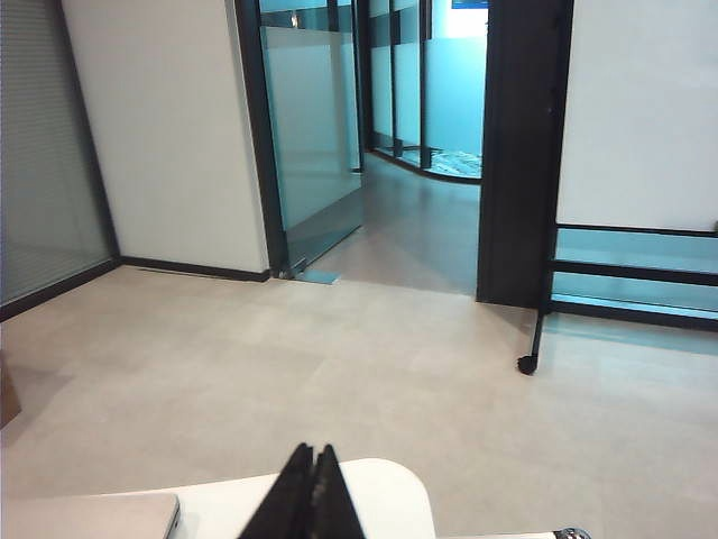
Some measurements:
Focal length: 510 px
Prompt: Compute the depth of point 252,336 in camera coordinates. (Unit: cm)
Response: 209.2 cm

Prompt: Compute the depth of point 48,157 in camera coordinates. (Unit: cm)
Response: 250.7 cm

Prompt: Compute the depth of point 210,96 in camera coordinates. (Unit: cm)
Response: 234.3 cm

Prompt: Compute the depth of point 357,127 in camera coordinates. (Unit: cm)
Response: 329.6 cm

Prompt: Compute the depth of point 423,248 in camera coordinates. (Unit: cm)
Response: 298.9 cm

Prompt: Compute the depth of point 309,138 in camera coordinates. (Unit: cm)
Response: 269.9 cm

